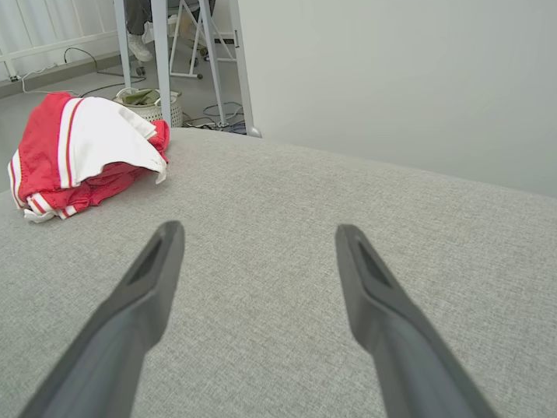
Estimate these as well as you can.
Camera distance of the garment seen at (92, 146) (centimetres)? ~38.0 cm.
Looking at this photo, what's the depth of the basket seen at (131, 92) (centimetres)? ~166.3 cm.
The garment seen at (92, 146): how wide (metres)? ~0.115 m.
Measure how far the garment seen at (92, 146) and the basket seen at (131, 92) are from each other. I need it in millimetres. ~1393 mm.
